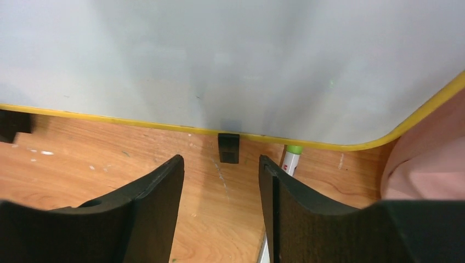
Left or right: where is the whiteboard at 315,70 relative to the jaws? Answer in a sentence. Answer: To grasp the whiteboard at 315,70, the jaws have to slide right.
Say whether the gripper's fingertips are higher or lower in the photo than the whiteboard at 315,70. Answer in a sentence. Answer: The gripper's fingertips are lower in the photo.
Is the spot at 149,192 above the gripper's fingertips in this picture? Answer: No.
